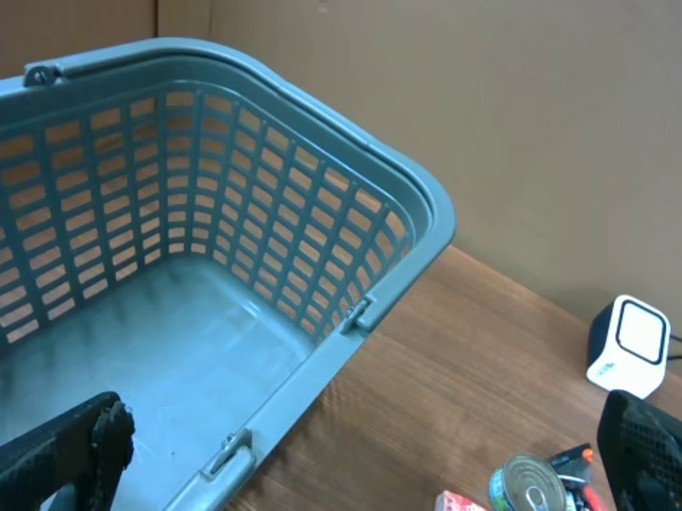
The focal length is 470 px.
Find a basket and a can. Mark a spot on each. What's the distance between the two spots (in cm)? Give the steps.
Basket: pixel (173, 236), depth ≈ 52.8 cm
Can: pixel (527, 488), depth ≈ 49.2 cm
Gap across the image ≈ 47.1 cm
Depth gap = 52.8 − 49.2 = 3.6 cm
Distance = √(gap across the image² + depth gap²) = √(47.1² + 3.6²) = 47.2 cm
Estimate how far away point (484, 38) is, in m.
0.611
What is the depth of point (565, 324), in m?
0.742
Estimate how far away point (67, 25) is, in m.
0.565
